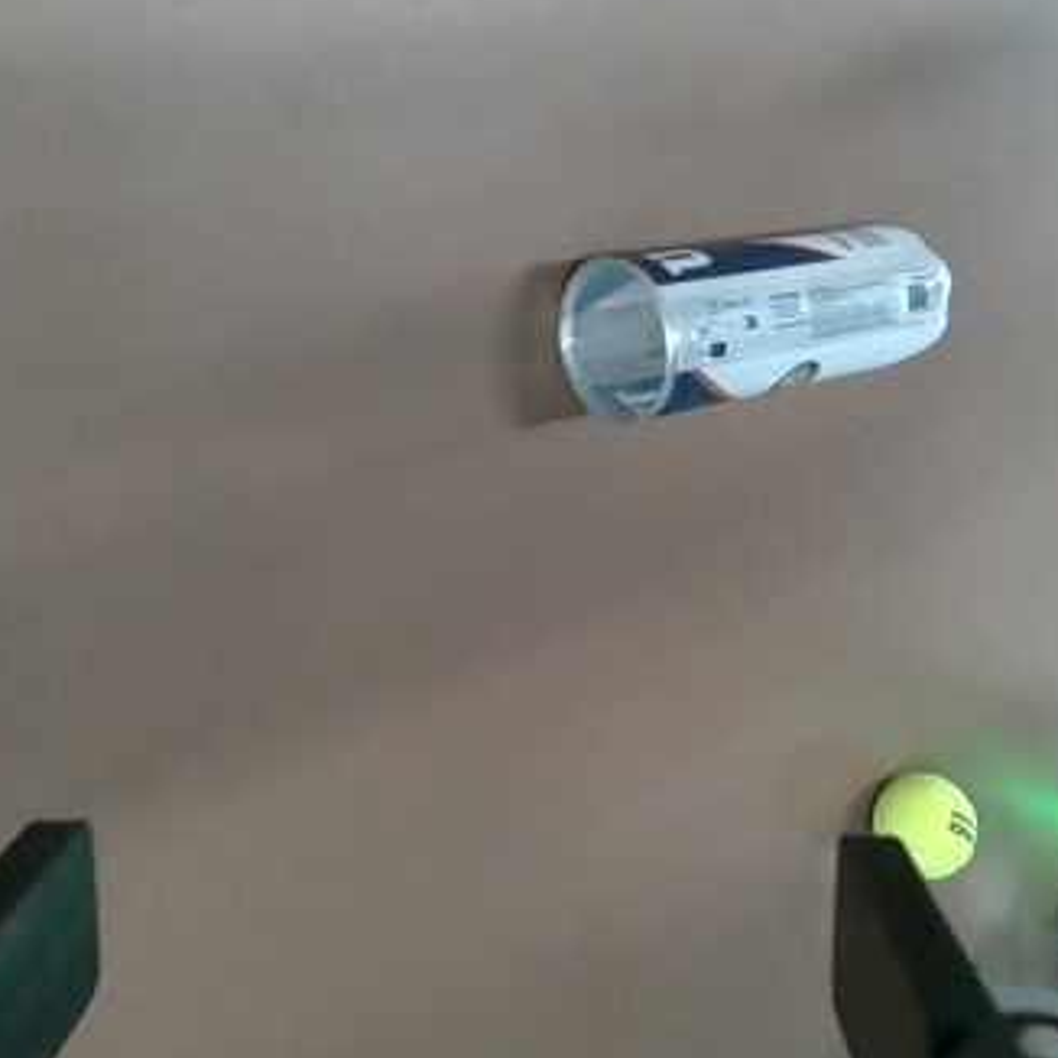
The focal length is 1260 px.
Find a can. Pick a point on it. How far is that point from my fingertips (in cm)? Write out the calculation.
Where the fingertips would meet: pixel (466, 904), depth ≈ 16.4 cm
Can: pixel (670, 332), depth ≈ 54.6 cm
Ahead = object depth − fingertip depth = 54.6 − 16.4 = 38.2 cm
Right of the fingertips ≈ 6.4 cm
Down from the fingertips ≈ -10.4 cm
Distance = √(ahead² + right² + down²) = √(38.2² + 6.4² + (-10.4)²) = 40.1 cm
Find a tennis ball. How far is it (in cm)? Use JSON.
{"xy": [920, 806], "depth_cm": 82.5}
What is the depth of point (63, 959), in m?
0.145
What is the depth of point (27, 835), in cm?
14.9
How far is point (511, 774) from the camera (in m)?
0.636
